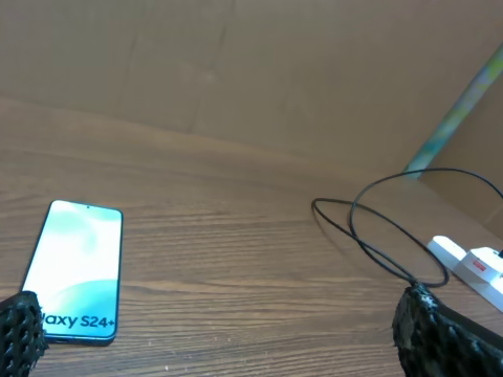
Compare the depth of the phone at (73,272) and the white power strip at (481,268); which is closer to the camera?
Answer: Out of the phone at (73,272) and the white power strip at (481,268), closest to the camera is the phone.
